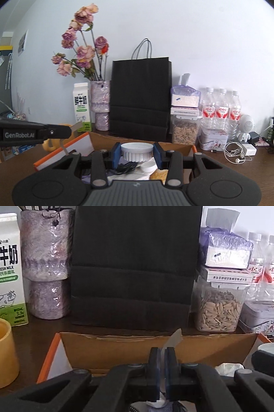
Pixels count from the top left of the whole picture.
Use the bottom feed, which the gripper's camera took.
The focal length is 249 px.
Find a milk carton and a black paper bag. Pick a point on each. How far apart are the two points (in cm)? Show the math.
Milk carton: at (6, 270), depth ≈ 41.7 cm
Black paper bag: at (136, 250), depth ≈ 48.7 cm
Offset in the image plane ≈ 25.9 cm
Depth offset = 48.7 − 41.7 = 7.0 cm
Straight-line distance = √(offset in the image plane² + depth offset²) = √(25.9² + 7.0²) = 26.8 cm
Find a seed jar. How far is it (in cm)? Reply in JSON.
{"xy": [217, 308], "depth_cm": 52.7}
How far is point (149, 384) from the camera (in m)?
0.093
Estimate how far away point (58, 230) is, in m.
0.456
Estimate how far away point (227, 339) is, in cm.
38.9
